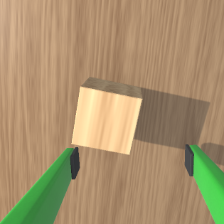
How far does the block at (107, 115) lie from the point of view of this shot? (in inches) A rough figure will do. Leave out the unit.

7

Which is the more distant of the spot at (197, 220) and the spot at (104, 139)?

spot at (197, 220)

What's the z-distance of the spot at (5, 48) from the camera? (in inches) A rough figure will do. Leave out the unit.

9

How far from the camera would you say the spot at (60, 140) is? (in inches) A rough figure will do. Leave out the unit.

9

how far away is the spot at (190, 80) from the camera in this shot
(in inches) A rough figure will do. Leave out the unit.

9

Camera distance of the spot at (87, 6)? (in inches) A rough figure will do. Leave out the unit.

8

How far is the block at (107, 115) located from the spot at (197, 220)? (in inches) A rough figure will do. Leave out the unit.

6

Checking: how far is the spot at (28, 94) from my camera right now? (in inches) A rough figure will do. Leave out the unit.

9

